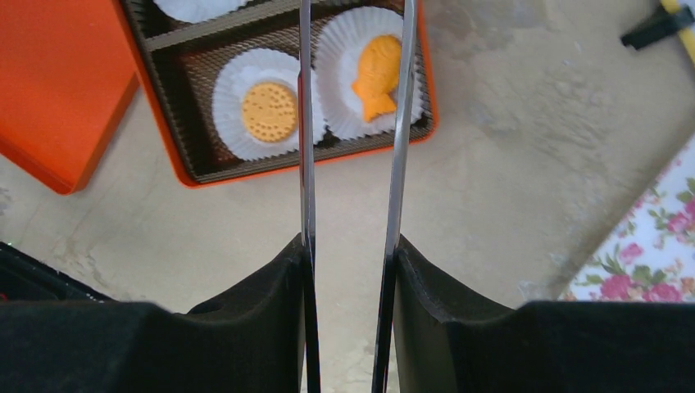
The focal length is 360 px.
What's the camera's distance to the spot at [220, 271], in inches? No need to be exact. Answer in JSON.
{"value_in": 14}

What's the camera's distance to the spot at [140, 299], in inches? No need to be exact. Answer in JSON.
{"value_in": 15}

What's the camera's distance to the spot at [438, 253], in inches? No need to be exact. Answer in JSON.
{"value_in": 13}

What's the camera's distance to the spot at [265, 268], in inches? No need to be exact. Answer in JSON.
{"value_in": 4}

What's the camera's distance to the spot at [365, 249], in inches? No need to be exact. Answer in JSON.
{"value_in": 13}

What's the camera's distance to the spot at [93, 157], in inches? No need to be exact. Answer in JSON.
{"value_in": 13}

